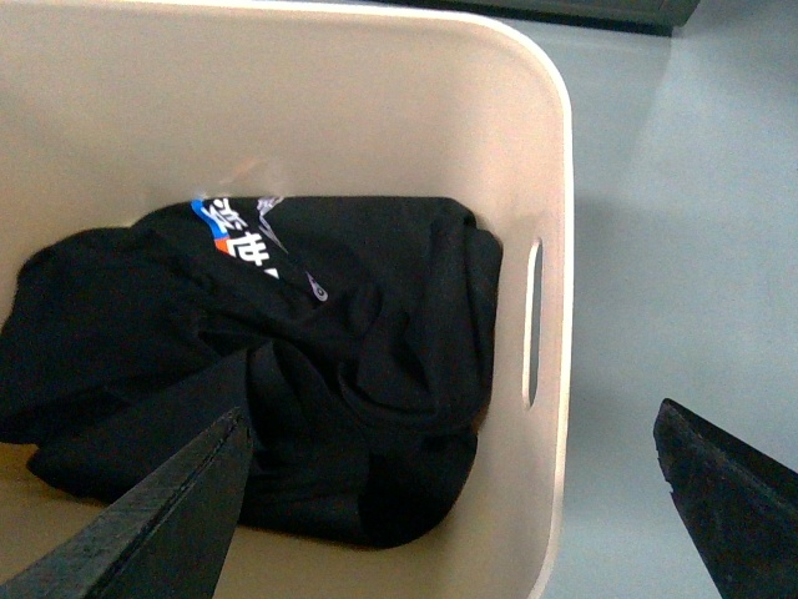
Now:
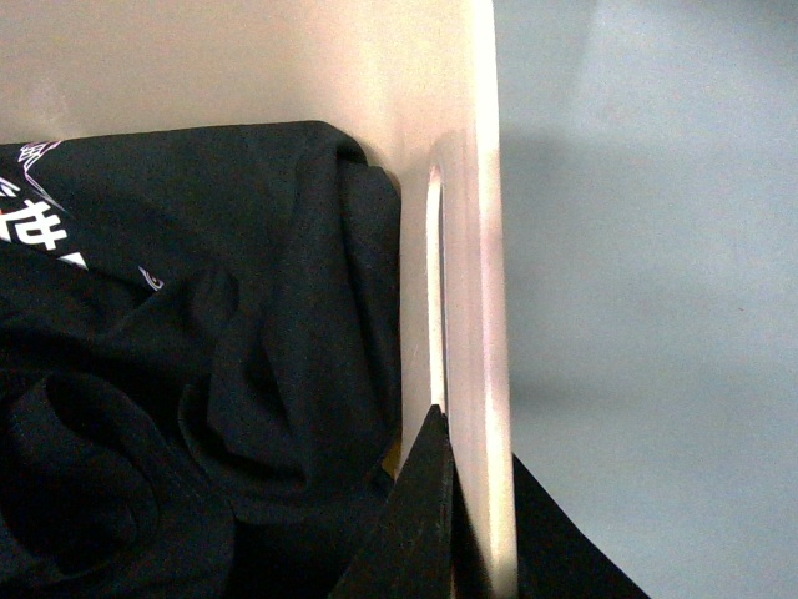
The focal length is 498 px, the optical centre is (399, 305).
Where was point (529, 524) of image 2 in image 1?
on the gripper
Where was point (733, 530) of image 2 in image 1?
hidden
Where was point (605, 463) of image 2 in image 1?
[645, 455]
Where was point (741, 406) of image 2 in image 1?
[775, 422]
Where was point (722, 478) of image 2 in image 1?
hidden
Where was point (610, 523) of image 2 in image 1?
[645, 507]
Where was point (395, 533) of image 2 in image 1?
on the gripper
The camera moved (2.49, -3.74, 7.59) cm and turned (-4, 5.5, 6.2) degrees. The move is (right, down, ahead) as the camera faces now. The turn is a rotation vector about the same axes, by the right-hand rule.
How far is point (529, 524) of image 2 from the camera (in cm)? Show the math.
Same point in image 1: it moves with the camera, so can't triangulate
Depth by eye ≈ 6.6 cm
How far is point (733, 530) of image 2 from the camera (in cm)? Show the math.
Same point in image 1: hidden, so can't triangulate
Depth by eye ≈ 33.2 cm
